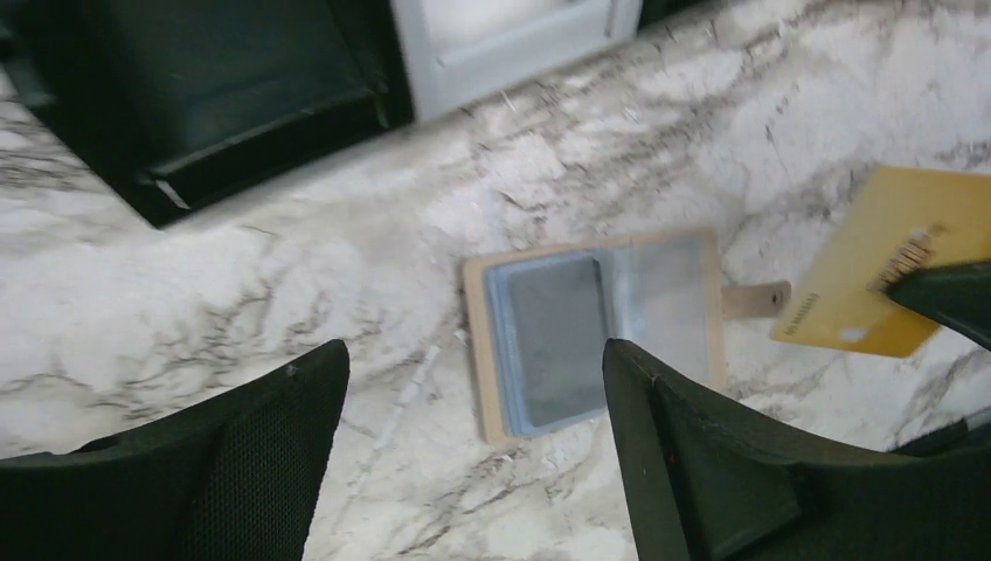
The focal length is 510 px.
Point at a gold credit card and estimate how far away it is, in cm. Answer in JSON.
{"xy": [916, 224], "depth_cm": 15.8}
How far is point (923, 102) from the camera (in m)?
0.358
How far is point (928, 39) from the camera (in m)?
0.354
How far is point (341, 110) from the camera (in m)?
0.212
